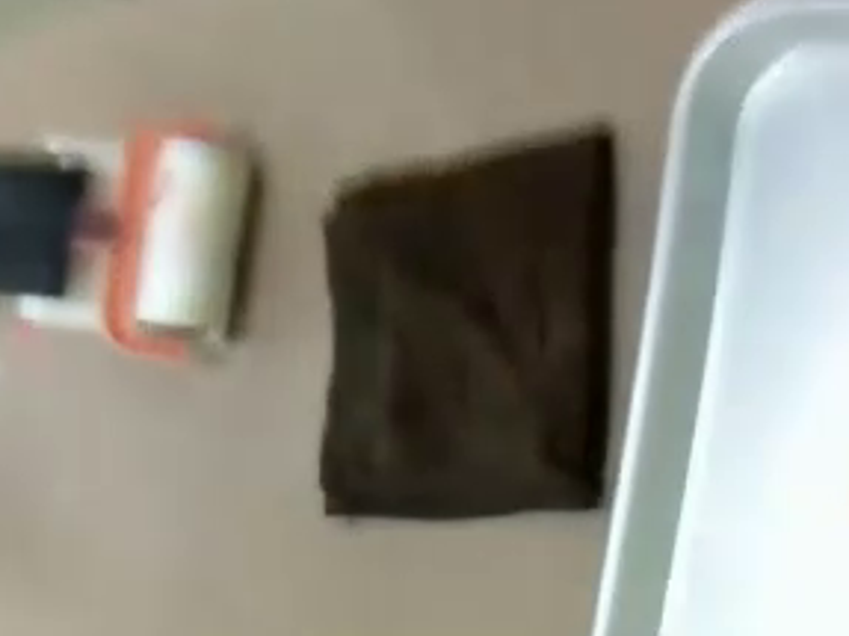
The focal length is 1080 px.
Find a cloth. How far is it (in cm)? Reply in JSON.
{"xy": [468, 267], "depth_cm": 48.0}
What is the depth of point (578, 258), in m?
0.443
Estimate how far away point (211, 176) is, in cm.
56.9
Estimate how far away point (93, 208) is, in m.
0.578
